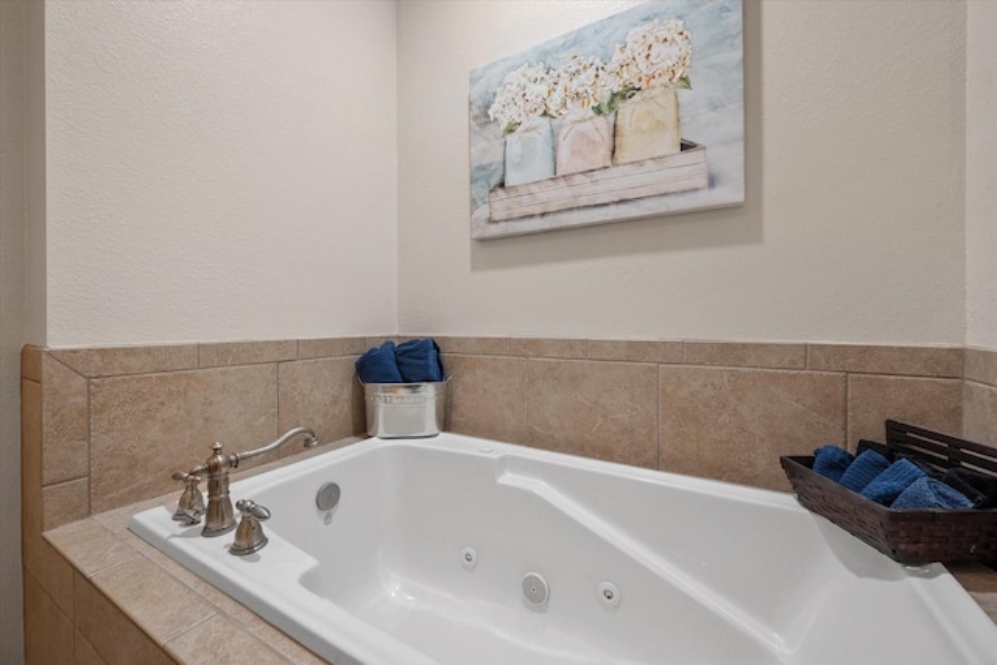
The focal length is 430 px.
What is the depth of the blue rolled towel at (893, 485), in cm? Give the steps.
Edges: (871, 501), (914, 464)
True size ≈ 9.2 cm
Size in the image = √((914 - 871)² + (501 - 464)²) = 57 px
Depth = focal length × true size / size in the image = 430 × 9.2 / 57 = 69.4 cm
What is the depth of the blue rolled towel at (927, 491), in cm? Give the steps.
Edges: (890, 504), (974, 505)
True size ≈ 12.5 cm
Size in the image = √((974 - 890)² + (505 - 504)²) = 84 px
Depth = focal length × true size / size in the image = 430 × 12.5 / 84 = 64.0 cm
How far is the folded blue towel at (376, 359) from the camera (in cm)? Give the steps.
Edges: (355, 368), (399, 368)
True size ≈ 14.2 cm
Size in the image = 399 - 355 = 44 px
Depth = focal length × true size / size in the image = 430 × 14.2 / 44 = 138.8 cm
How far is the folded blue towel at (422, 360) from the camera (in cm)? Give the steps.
Edges: (395, 360), (442, 360)
True size ≈ 15.5 cm
Size in the image = 442 - 395 = 47 px
Depth = focal length × true size / size in the image = 430 × 15.5 / 47 = 141.8 cm
